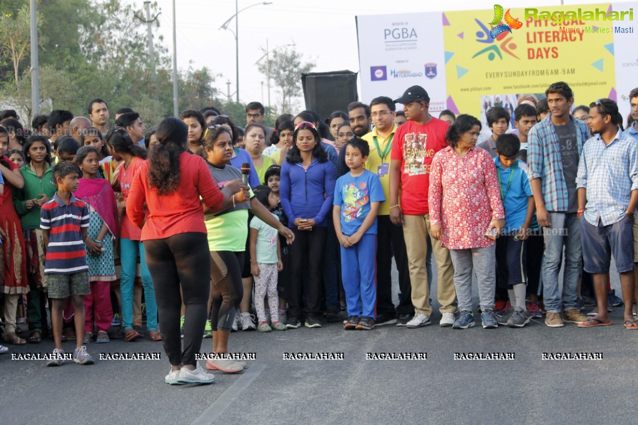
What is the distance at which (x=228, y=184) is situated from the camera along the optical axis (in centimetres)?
659

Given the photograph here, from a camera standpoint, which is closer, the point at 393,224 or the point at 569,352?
the point at 569,352

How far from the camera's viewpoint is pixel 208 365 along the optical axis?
689 centimetres

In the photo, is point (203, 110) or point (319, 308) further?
point (203, 110)

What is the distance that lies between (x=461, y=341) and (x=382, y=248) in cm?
174

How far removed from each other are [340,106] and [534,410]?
11.9m

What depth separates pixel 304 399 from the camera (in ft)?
19.3

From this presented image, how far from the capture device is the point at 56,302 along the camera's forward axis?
7.72 meters

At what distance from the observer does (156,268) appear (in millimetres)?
6328

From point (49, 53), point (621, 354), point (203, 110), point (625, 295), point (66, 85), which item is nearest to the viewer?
point (621, 354)

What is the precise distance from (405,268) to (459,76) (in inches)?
298

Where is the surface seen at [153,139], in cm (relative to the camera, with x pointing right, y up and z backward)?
(-177, 78, -883)

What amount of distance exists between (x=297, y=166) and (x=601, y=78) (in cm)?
905

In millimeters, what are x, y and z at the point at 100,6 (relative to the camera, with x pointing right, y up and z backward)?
(-12402, 11711, -46906)

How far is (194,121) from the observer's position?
916 centimetres

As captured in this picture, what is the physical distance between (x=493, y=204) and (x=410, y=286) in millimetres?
1343

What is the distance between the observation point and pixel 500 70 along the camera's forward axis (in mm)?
15812

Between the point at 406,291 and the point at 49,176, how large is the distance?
4075 mm

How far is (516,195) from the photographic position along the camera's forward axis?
8.77m

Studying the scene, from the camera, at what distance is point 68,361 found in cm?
758

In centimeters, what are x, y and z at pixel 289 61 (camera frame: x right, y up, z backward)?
(-247, 1274, -6956)

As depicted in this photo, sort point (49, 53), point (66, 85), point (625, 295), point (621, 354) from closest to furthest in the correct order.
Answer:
point (621, 354) < point (625, 295) < point (66, 85) < point (49, 53)

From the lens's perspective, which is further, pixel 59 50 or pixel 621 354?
pixel 59 50
